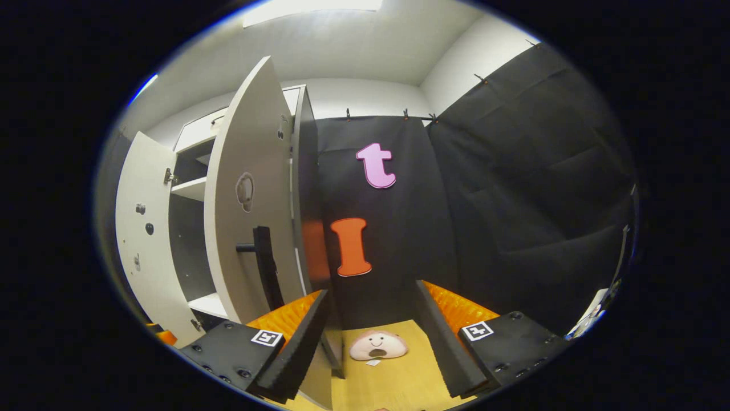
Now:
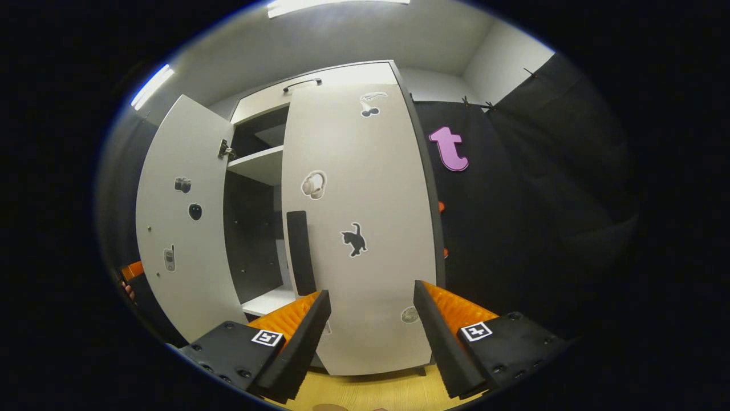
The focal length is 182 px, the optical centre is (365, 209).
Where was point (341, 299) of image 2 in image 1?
hidden
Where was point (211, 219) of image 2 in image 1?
[160, 234]
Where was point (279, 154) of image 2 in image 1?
[205, 182]
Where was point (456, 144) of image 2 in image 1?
[384, 160]
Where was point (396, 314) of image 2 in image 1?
hidden
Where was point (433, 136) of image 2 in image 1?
[360, 154]
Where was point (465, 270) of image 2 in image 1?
[391, 283]
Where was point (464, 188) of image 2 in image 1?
[389, 205]
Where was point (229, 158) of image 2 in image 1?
[172, 184]
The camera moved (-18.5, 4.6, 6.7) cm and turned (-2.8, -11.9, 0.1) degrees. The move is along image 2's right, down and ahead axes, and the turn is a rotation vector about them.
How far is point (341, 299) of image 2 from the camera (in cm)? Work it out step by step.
Same point in image 1: hidden, so can't triangulate
Depth by eye ~ 28.4 cm
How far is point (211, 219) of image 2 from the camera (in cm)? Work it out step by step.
Same point in image 1: (160, 234)
Lens distortion: too large to triangulate
Depth by eye ~ 34.5 cm
